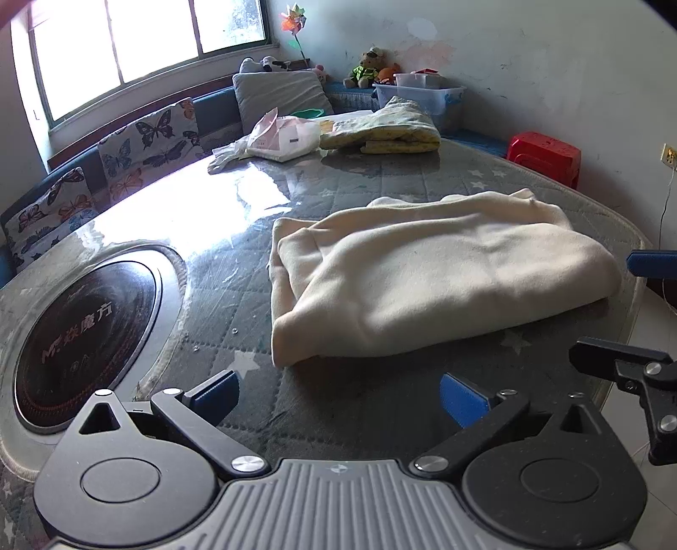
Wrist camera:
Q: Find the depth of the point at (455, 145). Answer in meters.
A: The distance from the camera to the point at (455, 145) is 0.455 m.
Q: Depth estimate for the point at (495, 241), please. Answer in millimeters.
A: The range from the camera to the point at (495, 241) is 229 mm.
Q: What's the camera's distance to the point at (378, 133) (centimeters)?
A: Along the camera's viewing axis, the point at (378, 133) is 42.4 cm out.
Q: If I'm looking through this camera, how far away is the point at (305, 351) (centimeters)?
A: The estimated depth of the point at (305, 351) from the camera is 16.9 cm.
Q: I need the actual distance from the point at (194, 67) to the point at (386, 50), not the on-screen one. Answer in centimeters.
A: The point at (194, 67) and the point at (386, 50) are 153.8 cm apart.
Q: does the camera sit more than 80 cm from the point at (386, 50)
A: yes
